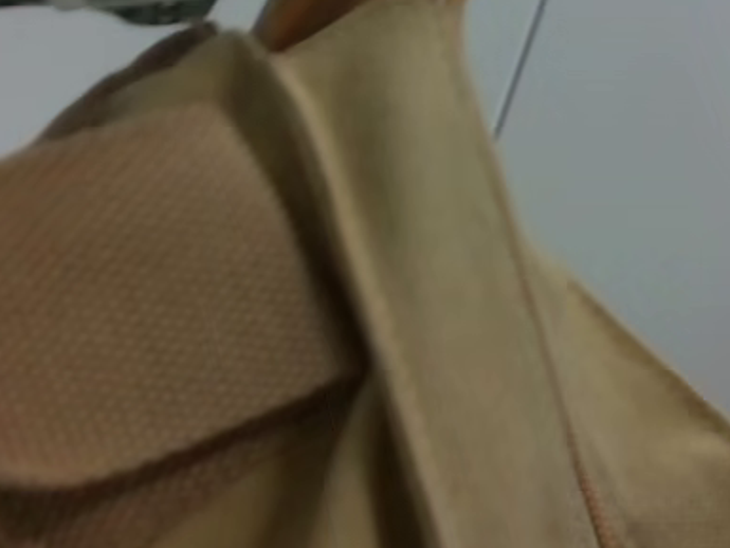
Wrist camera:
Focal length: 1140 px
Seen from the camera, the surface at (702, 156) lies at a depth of 45.2cm.
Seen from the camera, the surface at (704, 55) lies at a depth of 45.6cm.
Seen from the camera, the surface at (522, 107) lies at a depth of 49.2cm.
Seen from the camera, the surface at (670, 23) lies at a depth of 46.5cm.
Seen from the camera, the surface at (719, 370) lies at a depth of 43.6cm.
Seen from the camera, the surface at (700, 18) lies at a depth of 45.9cm.
